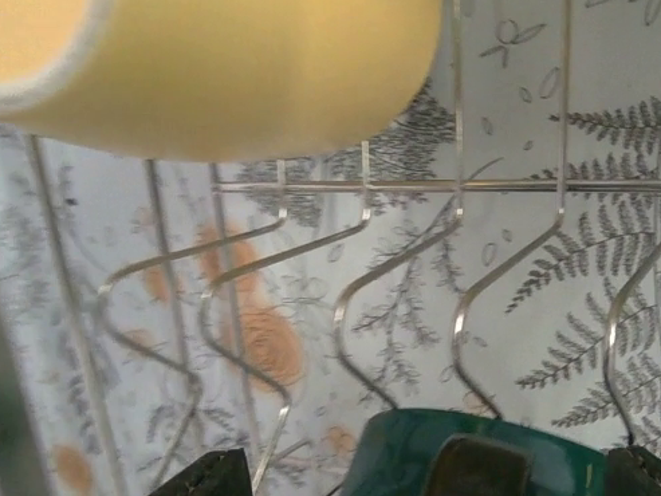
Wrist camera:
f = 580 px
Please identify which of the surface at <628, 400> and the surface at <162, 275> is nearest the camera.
surface at <628, 400>
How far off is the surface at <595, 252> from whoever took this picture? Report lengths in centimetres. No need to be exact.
18
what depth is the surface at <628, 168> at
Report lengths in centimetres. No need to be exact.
17
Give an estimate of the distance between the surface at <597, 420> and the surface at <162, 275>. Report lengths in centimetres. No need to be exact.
19
